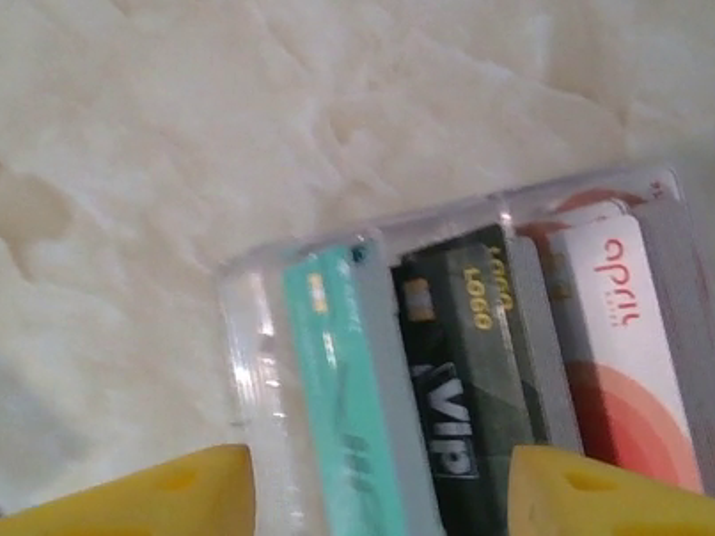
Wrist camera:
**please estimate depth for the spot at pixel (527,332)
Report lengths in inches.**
6.5 inches or so.

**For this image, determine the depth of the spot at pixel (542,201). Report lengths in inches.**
The camera is 7.0 inches from the spot at pixel (542,201).

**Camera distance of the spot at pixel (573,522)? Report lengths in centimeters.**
7.0 centimeters.

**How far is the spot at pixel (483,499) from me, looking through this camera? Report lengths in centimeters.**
Looks like 18.0 centimeters.

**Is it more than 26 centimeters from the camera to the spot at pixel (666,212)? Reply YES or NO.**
NO

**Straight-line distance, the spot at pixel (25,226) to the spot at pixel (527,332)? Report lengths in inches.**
Looks like 6.5 inches.

